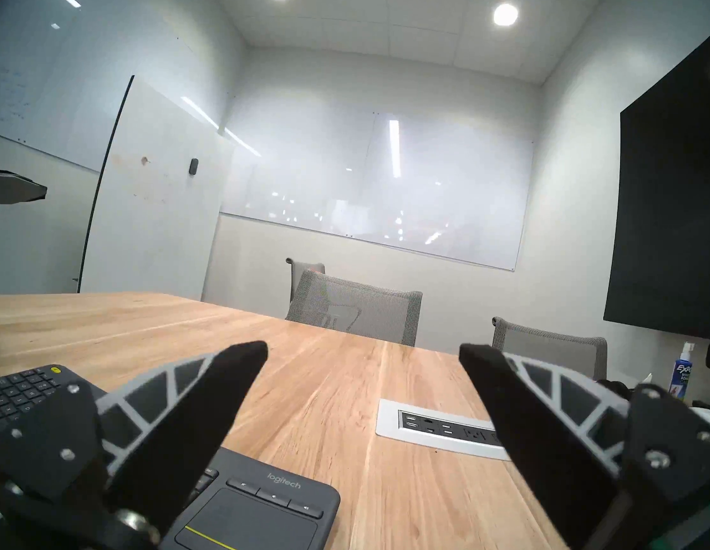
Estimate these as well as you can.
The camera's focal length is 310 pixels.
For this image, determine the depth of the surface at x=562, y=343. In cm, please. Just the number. 102.1
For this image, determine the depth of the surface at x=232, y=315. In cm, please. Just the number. 89.1
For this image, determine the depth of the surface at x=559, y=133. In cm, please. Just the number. 211.4
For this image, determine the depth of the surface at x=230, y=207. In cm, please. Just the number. 298.1
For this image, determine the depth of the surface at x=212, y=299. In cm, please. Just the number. 297.6
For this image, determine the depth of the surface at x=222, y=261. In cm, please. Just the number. 297.5
